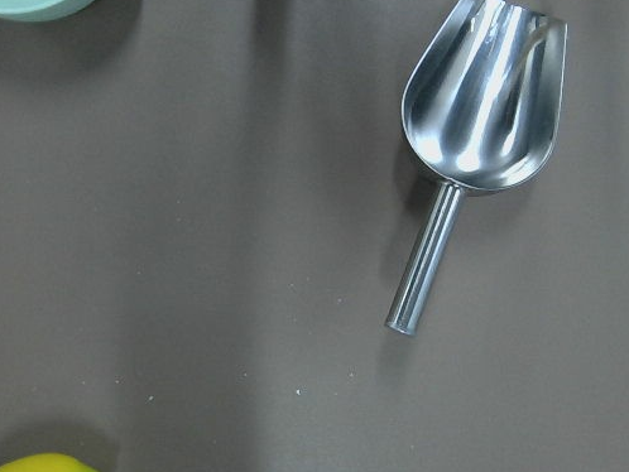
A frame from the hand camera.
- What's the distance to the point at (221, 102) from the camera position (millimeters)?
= 399
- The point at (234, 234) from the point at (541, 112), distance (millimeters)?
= 214
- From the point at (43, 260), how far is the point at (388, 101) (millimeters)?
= 257
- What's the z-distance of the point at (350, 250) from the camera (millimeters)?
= 394
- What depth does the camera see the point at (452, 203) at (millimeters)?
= 349
